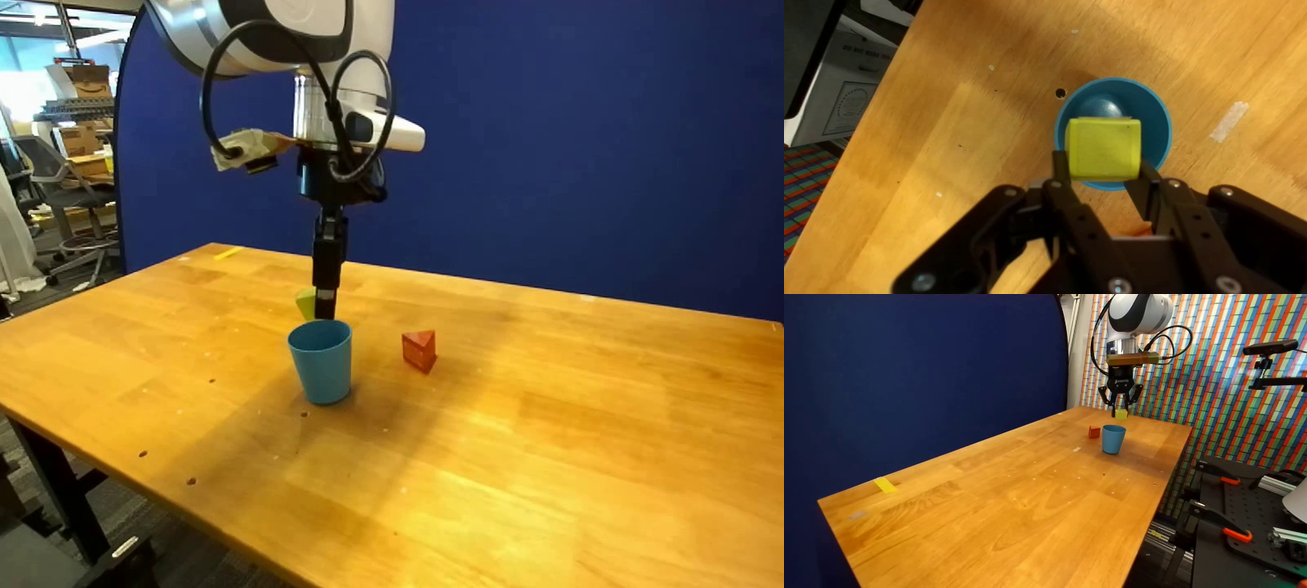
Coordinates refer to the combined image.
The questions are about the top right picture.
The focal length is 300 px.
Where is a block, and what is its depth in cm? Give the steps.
Position in the image: (1104, 148)
Endpoints: (1065, 149), (1141, 149)
Size in the image = 1141 − 1065 = 76 px
Real size ≈ 3.8 cm
Depth = focal length × real size / size in the image = 300 × 3.8 / 76 = 15.0 cm
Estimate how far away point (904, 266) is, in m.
0.334
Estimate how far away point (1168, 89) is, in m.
0.275
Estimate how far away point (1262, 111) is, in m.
0.271
